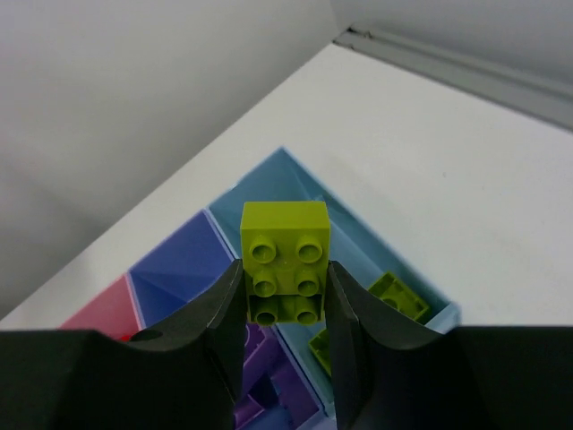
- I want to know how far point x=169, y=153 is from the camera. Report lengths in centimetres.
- 51.4 cm
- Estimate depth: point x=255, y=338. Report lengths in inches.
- 7.1 in
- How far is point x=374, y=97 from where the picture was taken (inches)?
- 14.1 in
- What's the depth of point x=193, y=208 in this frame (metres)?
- 0.380 m
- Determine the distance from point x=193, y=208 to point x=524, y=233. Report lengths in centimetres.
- 30.0 cm
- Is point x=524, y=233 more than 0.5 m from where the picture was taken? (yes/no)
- no
